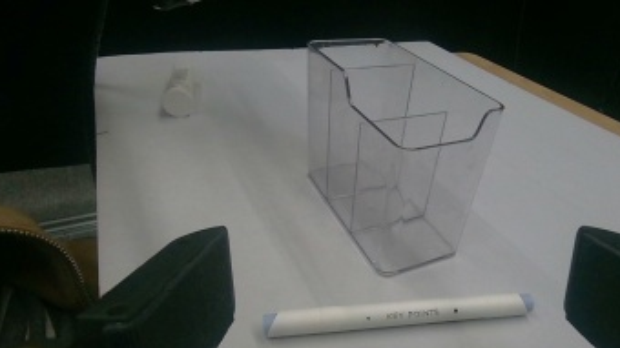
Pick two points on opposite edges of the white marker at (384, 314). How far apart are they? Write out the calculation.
Real span: about 14.7 cm
Endpoints: (263, 325), (534, 301)
Apparent span = sqrt((534 - 263)^2 + (325 - 301)^2) = 272 px
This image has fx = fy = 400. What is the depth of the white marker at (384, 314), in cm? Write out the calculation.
Distance from the camera = focal length * real span / apparent span = 400 * 14.7 / 272 = 21.6 cm
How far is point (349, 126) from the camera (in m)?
0.225
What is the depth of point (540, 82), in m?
1.529
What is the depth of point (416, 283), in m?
0.236
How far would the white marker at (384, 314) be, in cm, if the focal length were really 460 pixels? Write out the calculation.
Distance from the camera = focal length * real span / apparent span = 460 * 14.7 / 272 = 24.9 cm
